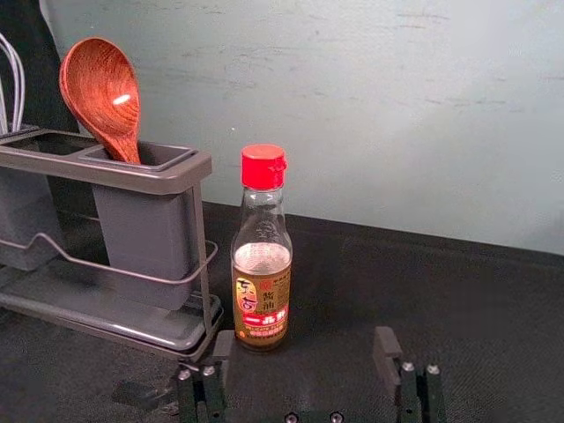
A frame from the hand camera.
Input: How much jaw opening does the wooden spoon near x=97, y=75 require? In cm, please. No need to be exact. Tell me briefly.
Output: The real-world width of the wooden spoon near x=97, y=75 is close to 5 cm.
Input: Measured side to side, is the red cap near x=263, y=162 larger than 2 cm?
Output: yes
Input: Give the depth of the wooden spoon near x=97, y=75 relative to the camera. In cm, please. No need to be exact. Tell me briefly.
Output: The wooden spoon near x=97, y=75 has a depth from the camera of 24 cm.
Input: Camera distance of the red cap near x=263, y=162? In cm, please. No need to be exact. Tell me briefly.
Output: Along the camera's viewing axis, the red cap near x=263, y=162 is 23 cm out.
